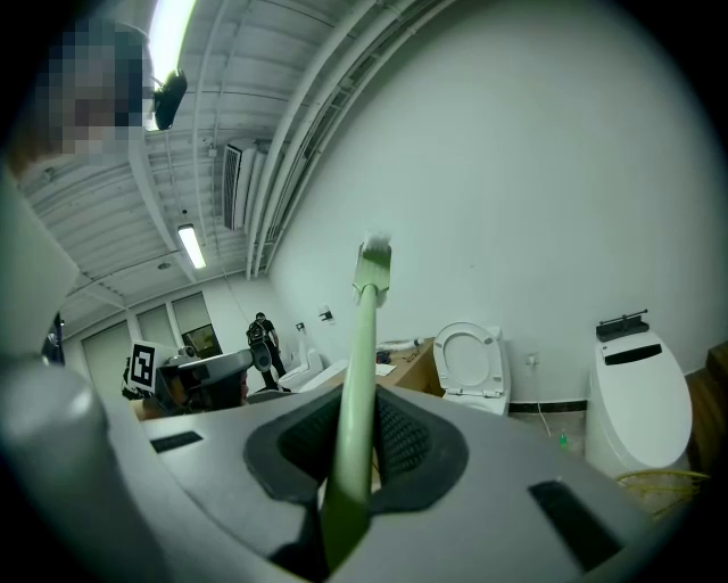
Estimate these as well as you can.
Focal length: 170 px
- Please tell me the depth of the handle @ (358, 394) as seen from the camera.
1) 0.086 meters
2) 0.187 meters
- 1
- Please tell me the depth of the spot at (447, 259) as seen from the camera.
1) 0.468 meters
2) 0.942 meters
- 2
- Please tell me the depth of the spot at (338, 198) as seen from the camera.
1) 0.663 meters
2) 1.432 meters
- 2
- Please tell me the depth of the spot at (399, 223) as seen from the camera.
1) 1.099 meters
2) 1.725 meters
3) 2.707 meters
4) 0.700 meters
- 1
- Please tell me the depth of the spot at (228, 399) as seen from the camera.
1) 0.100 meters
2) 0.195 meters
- 2
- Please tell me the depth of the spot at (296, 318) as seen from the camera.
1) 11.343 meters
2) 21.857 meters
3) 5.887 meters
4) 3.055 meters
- 4
